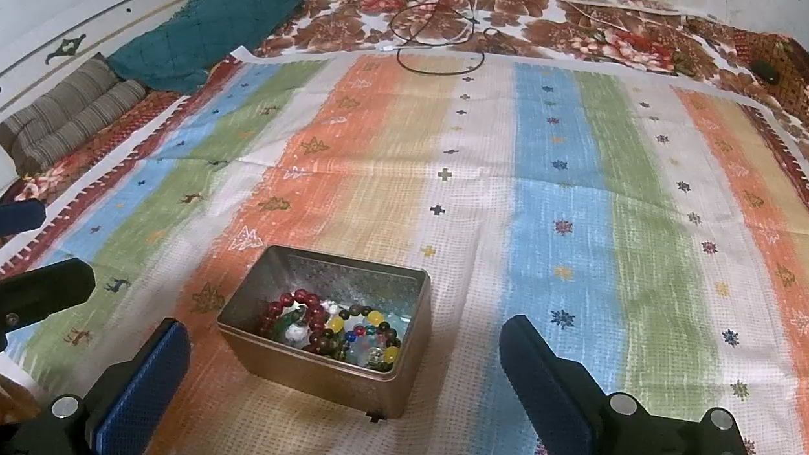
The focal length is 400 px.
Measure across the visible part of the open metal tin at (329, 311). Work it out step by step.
Physical size ≈ 11.4 cm
Edge pixels: (301, 392), (348, 258)
Size in the image = sqrt((348 - 301)^2 + (392 - 258)^2) = 142 px
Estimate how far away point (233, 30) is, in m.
0.942
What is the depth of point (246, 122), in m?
0.680
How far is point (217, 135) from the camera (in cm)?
66.3
